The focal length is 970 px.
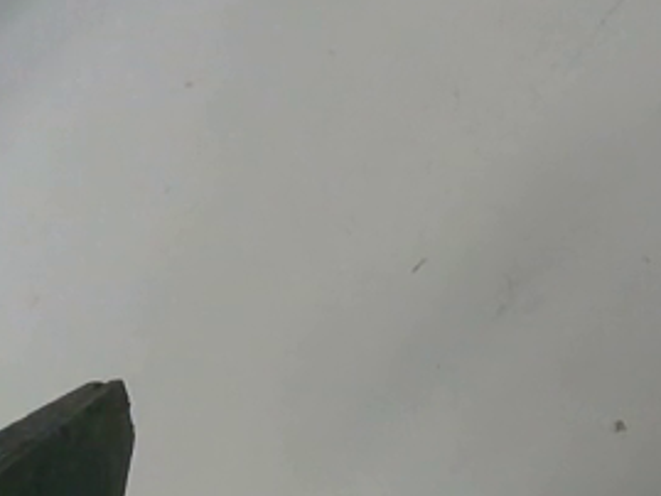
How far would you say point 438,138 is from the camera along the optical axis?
1.379 feet

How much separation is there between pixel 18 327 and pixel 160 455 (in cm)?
9.7

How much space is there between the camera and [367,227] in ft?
1.36

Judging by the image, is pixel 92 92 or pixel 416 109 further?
pixel 92 92

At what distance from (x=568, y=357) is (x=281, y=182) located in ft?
0.49

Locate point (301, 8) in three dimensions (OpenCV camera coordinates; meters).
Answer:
(-0.013, -0.114, 0.469)

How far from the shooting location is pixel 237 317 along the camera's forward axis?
0.42 metres

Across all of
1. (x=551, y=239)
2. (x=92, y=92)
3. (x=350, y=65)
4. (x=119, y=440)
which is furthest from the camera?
(x=92, y=92)

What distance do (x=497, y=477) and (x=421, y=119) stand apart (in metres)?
0.16

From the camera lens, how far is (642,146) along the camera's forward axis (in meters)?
0.39

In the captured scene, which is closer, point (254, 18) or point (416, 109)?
point (416, 109)

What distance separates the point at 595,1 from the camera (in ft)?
1.39

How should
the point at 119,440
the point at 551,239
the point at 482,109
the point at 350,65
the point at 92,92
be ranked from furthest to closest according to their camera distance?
the point at 92,92 → the point at 350,65 → the point at 482,109 → the point at 551,239 → the point at 119,440

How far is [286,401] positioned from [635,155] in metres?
0.18

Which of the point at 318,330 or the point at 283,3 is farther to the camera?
the point at 283,3

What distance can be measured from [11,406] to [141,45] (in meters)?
0.18

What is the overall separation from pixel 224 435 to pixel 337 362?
56 mm

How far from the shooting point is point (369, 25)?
0.45 metres

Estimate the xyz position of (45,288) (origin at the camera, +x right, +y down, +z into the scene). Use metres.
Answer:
(-0.130, 0.019, 0.452)

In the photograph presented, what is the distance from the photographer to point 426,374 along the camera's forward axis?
38.2 cm

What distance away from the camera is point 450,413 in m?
0.37

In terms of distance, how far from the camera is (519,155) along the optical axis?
1.331 feet

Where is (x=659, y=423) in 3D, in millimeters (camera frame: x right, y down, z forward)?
(123, 66, 347)
